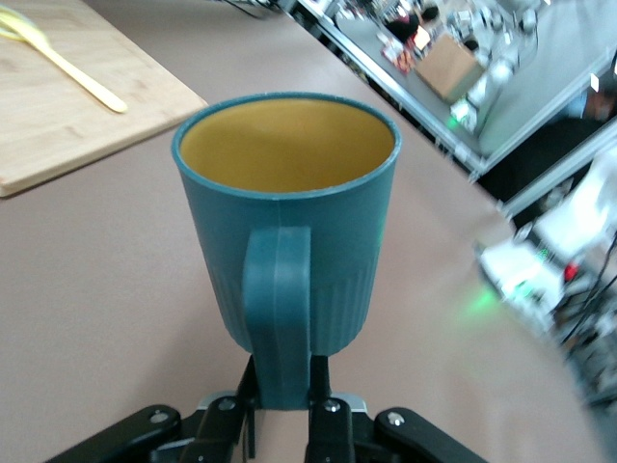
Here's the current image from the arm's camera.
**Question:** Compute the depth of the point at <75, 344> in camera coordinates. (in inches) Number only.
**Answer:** 10.4

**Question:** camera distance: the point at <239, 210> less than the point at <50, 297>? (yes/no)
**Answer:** Yes

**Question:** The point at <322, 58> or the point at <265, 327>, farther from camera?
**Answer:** point at <322, 58>

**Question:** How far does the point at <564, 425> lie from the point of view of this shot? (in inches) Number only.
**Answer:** 24.8

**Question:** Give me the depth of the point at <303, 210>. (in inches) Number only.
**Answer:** 4.0

